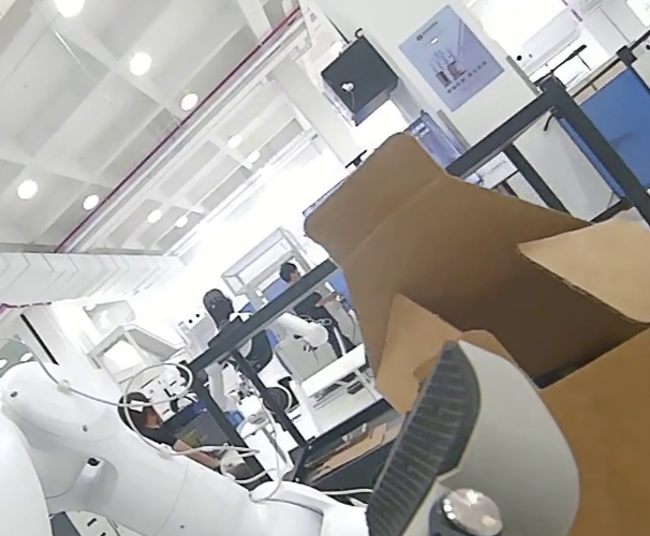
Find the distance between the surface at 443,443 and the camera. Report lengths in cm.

approx. 9.3 cm

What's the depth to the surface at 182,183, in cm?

approx. 618.9 cm

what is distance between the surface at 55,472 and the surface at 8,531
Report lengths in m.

approx. 0.187 m

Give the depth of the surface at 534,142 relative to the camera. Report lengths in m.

approx. 4.279 m

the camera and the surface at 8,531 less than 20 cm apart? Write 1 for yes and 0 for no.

0

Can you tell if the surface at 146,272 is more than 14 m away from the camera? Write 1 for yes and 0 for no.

0

